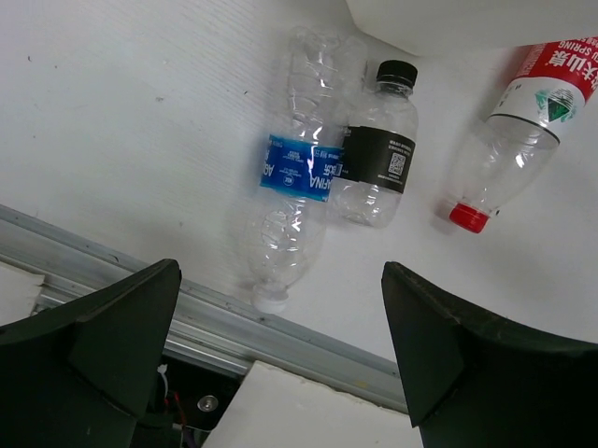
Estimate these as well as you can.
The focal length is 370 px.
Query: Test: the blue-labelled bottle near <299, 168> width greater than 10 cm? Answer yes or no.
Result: no
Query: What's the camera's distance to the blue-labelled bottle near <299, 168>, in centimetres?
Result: about 27.2 cm
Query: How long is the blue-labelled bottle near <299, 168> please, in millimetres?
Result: about 237 mm
